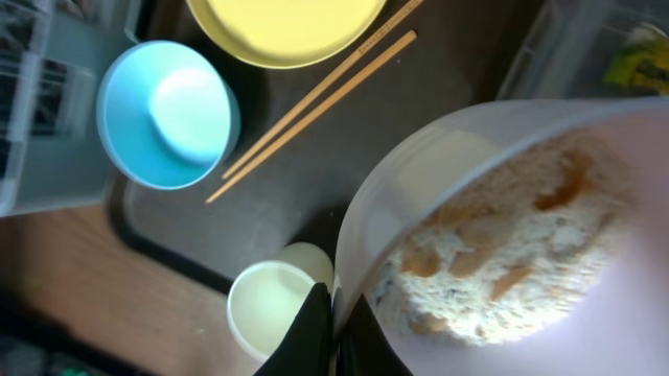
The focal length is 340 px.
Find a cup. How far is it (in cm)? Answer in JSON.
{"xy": [270, 288], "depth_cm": 30.4}
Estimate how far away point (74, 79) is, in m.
0.27
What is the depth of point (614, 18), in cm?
25.5
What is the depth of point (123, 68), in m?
0.28
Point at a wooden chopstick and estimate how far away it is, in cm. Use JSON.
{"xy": [410, 37], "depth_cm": 28.0}
